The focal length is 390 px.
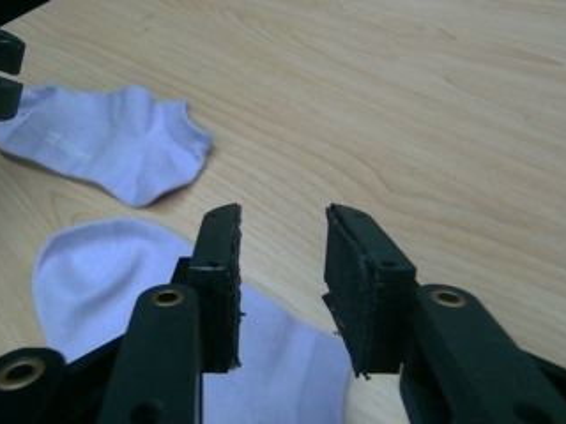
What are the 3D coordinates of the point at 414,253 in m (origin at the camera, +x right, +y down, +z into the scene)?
(0.064, 0.020, 0.195)

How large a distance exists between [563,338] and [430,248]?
0.202 ft

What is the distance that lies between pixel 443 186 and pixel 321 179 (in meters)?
0.066

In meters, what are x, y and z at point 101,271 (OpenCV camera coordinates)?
(-0.096, 0.031, 0.196)

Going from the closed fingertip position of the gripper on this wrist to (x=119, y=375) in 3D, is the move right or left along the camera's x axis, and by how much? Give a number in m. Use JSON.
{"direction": "left", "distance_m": 0.022}

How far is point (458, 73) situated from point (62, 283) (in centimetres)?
28.5

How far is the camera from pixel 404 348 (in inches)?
3.07

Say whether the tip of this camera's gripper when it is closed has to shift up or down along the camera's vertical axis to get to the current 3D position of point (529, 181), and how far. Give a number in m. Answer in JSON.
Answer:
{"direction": "up", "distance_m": 0.023}

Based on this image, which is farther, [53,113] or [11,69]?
[53,113]

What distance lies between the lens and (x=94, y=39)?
0.356 metres

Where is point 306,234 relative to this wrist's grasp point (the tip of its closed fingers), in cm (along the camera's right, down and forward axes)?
(1.3, 0.5, 9.4)

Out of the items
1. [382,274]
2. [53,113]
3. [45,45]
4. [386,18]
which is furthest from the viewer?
[45,45]

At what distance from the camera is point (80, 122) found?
269 mm

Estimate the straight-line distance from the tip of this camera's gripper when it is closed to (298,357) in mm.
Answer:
77

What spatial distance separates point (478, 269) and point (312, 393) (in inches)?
3.83

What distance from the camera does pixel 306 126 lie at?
0.257m

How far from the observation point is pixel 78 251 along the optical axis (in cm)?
20.3

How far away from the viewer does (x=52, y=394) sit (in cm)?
4.9

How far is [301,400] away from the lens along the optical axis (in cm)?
15.4

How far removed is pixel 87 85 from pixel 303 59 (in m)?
0.181

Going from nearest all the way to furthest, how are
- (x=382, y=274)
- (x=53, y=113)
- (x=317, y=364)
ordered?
(x=382, y=274) < (x=317, y=364) < (x=53, y=113)

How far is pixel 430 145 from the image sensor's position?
238 mm

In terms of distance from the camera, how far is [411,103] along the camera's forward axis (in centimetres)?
26.2

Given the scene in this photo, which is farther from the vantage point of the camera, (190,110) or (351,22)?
(351,22)

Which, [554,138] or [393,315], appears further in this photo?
[554,138]

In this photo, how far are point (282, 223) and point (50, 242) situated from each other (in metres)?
0.128

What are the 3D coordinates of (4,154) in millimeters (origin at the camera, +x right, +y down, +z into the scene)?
(-206, -43, 266)
